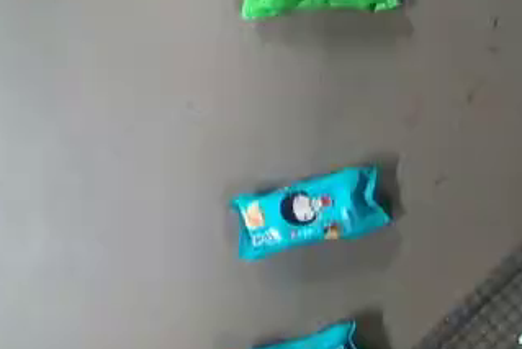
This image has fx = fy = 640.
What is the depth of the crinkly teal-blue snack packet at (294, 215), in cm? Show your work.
True size ~ 11.3 cm
Opposite edges: (240, 227), (374, 198)
Size in the image = sqrt((374 - 240)**2 + (227 - 198)**2) = 137 px
Distance from the camera = focal length * true size / size in the image = 640 * 11.3 / 137 = 52.8 cm
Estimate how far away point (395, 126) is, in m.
0.531
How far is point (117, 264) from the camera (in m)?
0.573
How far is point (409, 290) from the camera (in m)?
0.556
